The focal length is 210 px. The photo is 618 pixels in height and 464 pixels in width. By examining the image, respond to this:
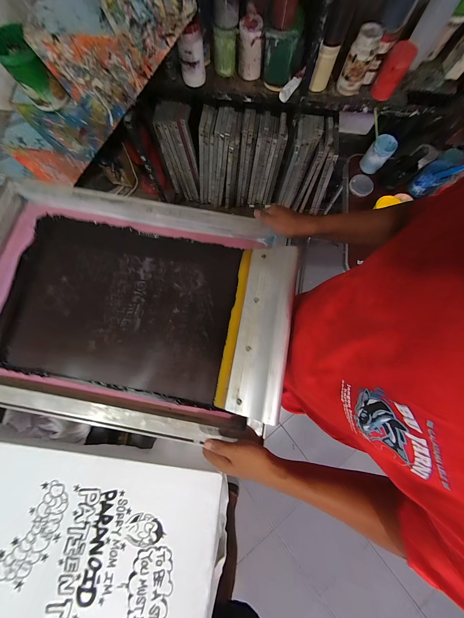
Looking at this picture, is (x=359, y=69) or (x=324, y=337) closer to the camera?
(x=324, y=337)

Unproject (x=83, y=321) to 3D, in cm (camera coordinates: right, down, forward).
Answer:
(-31.4, 2.6, 43.4)

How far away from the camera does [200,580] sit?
1.369 feet

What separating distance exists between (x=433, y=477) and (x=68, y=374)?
1.805 feet

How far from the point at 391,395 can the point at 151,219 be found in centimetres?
52.4

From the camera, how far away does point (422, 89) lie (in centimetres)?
86.5

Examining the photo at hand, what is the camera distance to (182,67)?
843 millimetres

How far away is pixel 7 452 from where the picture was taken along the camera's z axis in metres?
0.452

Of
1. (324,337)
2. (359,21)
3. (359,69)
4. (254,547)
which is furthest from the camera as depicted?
(254,547)

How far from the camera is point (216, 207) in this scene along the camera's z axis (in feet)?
4.861

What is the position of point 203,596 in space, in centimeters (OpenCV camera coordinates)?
(-5.7, 58.1, 41.5)

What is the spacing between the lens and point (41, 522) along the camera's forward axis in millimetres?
433

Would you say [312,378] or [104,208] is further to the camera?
[104,208]

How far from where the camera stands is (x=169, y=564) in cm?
42.4

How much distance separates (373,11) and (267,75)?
1.222ft

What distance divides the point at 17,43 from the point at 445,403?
1.425 m

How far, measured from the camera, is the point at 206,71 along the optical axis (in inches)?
34.05

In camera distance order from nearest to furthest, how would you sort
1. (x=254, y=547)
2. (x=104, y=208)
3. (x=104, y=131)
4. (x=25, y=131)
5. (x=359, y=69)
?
(x=104, y=208) → (x=359, y=69) → (x=104, y=131) → (x=25, y=131) → (x=254, y=547)

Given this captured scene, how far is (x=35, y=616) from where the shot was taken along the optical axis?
40.2 cm

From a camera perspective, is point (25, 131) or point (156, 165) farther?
point (156, 165)

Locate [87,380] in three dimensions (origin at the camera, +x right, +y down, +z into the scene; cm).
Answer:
(-28.5, 14.0, 40.4)

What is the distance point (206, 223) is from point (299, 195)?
1119 millimetres

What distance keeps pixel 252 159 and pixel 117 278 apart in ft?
3.555
